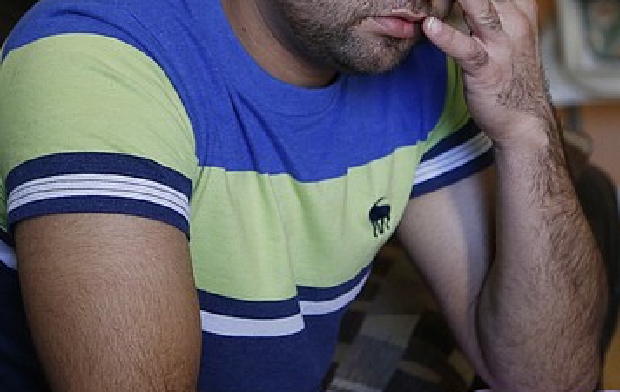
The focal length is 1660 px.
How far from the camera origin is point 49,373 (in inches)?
45.6

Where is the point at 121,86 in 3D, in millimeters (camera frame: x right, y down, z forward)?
(-137, -80, 1202)

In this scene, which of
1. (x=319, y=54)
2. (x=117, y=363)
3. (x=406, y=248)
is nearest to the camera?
(x=117, y=363)

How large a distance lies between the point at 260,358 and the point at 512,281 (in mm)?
275

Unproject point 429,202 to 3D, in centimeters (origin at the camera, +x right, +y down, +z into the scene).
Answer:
(11, 1, 156)

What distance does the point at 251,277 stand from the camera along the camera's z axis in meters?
1.32

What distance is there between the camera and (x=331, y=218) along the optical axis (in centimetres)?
138

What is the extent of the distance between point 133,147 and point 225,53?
0.57 feet

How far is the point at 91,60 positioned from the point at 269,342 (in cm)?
29

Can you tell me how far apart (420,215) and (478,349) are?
14 centimetres

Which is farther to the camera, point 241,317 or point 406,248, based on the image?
point 406,248

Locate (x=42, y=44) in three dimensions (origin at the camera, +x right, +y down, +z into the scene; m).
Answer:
(-0.20, -0.11, 1.22)

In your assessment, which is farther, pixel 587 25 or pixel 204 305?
pixel 587 25

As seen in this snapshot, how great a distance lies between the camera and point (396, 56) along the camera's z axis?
1336 millimetres

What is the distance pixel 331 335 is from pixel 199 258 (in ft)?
0.76

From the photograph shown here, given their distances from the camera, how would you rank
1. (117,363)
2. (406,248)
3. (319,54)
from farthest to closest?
(406,248)
(319,54)
(117,363)

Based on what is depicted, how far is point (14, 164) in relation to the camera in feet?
3.86

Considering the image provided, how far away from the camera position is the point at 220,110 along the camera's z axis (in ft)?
4.26

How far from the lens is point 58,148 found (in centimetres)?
116

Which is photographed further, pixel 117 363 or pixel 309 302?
pixel 309 302

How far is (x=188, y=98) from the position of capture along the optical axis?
1.27m

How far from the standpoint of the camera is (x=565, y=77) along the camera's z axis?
13.7 ft

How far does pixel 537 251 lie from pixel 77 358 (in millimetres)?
514
